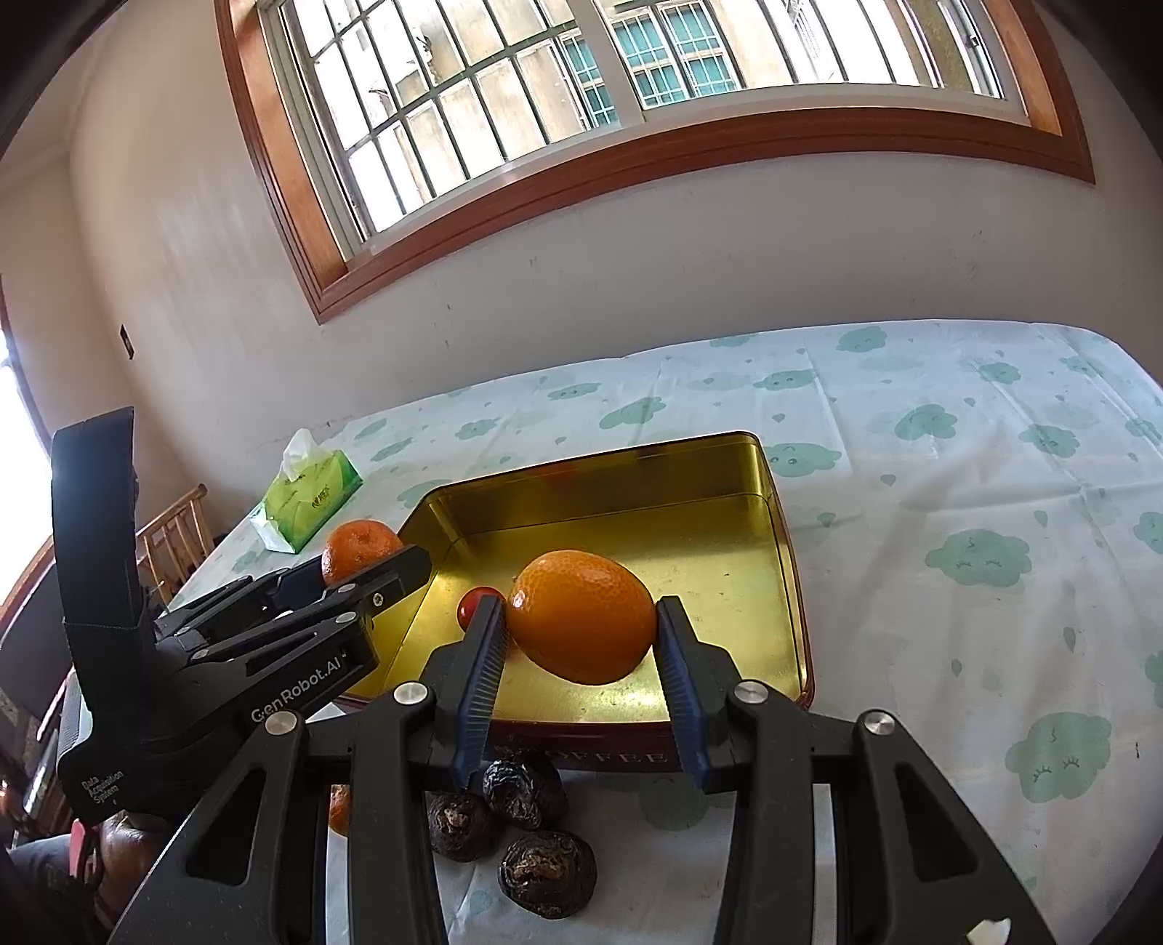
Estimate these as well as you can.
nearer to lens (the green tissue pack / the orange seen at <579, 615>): The orange
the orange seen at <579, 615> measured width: 39 mm
